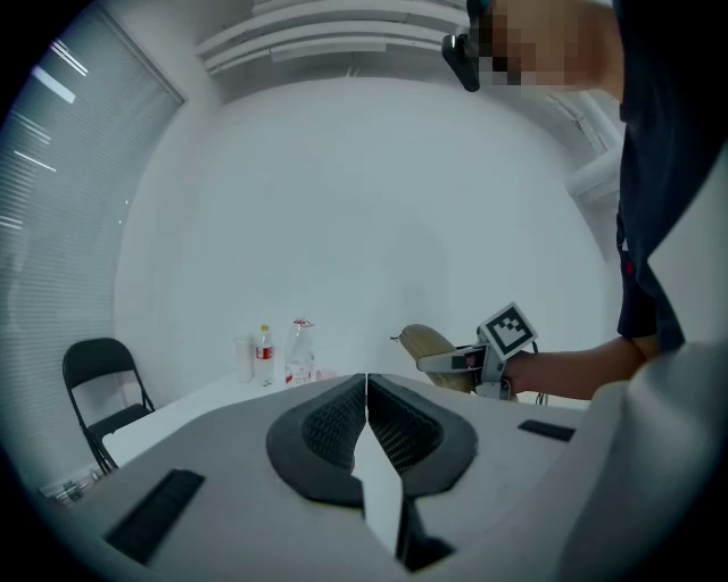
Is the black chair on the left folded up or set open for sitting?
The black chair is set open for sitting.
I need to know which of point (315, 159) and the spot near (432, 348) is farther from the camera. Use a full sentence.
Of point (315, 159) and the spot near (432, 348), the more remote from the camera is point (315, 159).
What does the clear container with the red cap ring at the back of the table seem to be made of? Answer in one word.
Plastic
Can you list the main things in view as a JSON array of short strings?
["black chair", "white table", "bottles", "window blinds", "person", "black gripper jaws", "cube with a black-and-white marker", "tan object"]
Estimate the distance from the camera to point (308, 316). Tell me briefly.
The depth of point (308, 316) is 64.7 centimetres.
